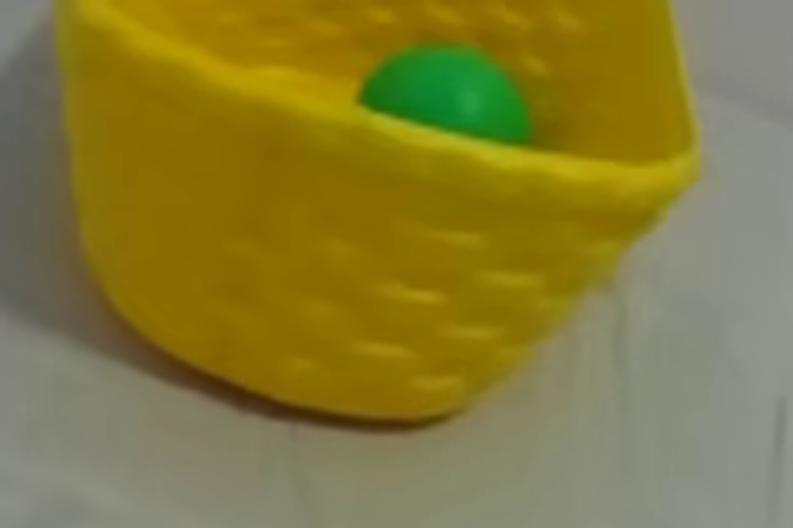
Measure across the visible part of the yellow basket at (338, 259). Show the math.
Actual size ≈ 17.8 cm
Opposite edges: (58, 1), (629, 246)
Size in pixels = √((629 − 58)² + (246 − 1)²) = 621 px
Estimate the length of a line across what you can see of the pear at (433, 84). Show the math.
Actual size ≈ 5.8 cm
Opposite edges: (376, 72), (527, 105)
Size in pixels = √((527 − 376)² + (105 − 72)²) = 155 px
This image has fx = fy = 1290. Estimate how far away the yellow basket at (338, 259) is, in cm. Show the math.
Depth = focal length × actual size / size in pixels = 1290 × 17.8 / 621 = 37.0 cm
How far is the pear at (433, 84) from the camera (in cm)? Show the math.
Depth = focal length × actual size / size in pixels = 1290 × 5.8 / 155 = 48.3 cm
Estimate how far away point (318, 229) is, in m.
0.344
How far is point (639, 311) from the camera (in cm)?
50.9
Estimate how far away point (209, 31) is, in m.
0.499
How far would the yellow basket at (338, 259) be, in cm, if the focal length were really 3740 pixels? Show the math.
Depth = focal length × actual size / size in pixels = 3740 × 17.8 / 621 = 107.2 cm
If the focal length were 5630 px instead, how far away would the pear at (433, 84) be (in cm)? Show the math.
Depth = focal length × actual size / size in pixels = 5630 × 5.8 / 155 = 210.7 cm
